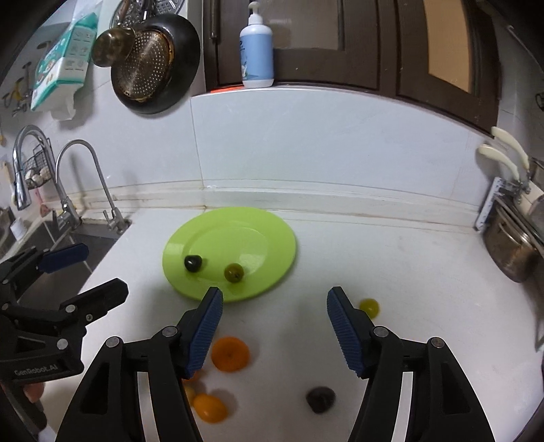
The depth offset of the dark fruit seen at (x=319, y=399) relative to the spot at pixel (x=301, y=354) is -2.4in.
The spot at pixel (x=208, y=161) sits 15.8in from the camera.
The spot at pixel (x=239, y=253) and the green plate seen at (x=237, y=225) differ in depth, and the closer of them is the spot at pixel (x=239, y=253).
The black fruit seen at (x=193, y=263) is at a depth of 11.4in.
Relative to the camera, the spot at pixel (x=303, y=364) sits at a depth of 7.9in.
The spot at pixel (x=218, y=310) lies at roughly 4.2in from the camera.
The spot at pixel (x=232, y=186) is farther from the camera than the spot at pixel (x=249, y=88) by 4.6in.
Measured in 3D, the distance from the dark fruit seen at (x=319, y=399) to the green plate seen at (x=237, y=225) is 12.4in.
